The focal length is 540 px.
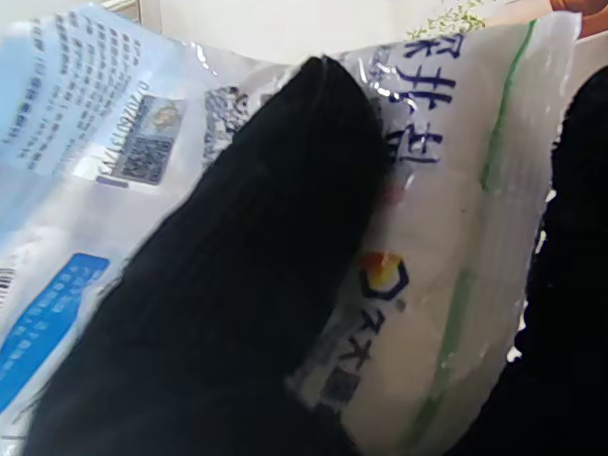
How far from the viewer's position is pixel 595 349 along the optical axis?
8.4 cm

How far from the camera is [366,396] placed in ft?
0.274

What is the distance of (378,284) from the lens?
3.29 inches

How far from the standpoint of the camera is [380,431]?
84mm

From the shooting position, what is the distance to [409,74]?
0.288ft

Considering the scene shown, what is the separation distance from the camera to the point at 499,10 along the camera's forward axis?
656 millimetres

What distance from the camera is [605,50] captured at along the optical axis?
23.32 inches

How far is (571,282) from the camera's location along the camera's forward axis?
87 mm

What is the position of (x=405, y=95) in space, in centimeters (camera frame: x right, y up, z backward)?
(1.7, 2.2, -8.7)

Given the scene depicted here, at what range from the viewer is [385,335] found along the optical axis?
0.083 m

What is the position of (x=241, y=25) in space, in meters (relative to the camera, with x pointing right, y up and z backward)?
(-0.087, 0.293, -0.796)
